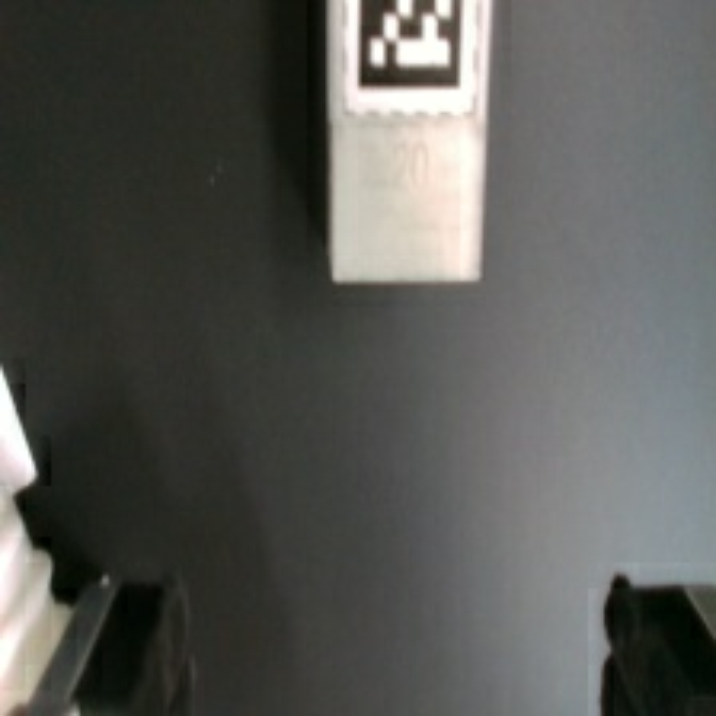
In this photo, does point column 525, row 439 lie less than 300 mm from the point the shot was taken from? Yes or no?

Yes.

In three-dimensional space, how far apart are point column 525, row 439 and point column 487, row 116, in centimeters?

Roughly 5.2 cm.

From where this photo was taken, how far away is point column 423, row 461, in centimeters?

Roughly 14.1 cm.

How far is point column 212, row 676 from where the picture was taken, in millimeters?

Roughly 142 mm.

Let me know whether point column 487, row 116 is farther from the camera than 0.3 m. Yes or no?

No.

